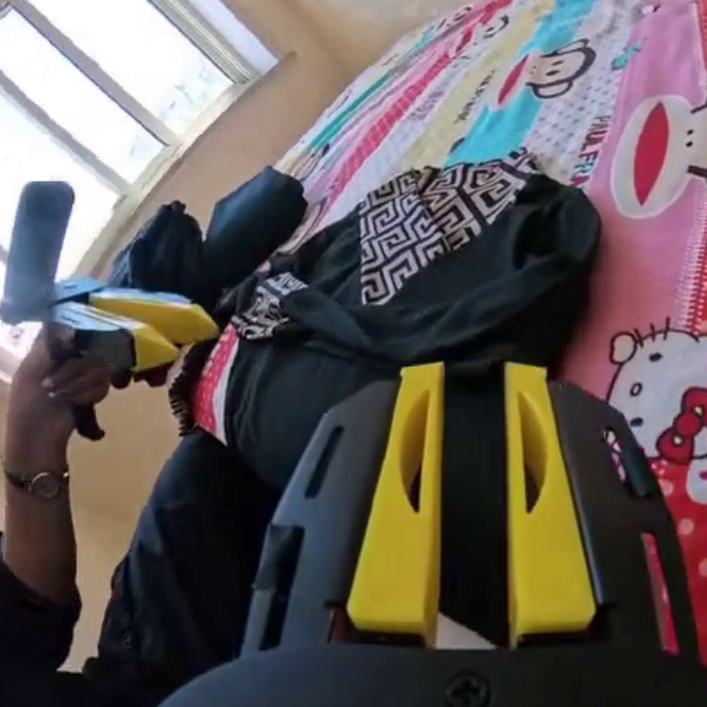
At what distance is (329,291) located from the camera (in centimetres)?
44.1

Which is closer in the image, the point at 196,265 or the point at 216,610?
the point at 216,610

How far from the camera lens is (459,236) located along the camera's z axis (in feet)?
1.144

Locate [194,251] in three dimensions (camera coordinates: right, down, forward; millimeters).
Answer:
(-308, -192, 758)

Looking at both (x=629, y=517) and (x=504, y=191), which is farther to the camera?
(x=504, y=191)

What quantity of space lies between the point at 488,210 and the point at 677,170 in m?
0.165

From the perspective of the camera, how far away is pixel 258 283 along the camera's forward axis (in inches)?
21.62

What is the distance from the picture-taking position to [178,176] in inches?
57.11

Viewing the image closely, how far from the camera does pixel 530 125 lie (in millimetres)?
397

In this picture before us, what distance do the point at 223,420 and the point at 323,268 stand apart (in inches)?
8.36

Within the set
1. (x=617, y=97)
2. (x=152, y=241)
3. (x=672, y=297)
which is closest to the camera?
(x=672, y=297)

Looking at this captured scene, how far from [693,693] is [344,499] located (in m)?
0.069

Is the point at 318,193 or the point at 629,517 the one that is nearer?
the point at 629,517

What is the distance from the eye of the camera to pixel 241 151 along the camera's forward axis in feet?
4.984

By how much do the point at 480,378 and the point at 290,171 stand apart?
95.3cm

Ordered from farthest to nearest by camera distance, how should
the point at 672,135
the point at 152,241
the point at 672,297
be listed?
the point at 152,241
the point at 672,135
the point at 672,297

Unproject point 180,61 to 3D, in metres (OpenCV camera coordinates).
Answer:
(-0.842, -1.257, 1.511)

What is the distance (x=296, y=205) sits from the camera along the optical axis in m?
0.704

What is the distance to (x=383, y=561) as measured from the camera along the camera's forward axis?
0.065 m

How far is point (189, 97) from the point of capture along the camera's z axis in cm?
157.9

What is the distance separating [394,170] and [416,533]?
56.3cm

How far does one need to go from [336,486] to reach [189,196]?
164.5cm

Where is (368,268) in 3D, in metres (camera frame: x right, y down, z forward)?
(0.013, -0.082, 0.396)
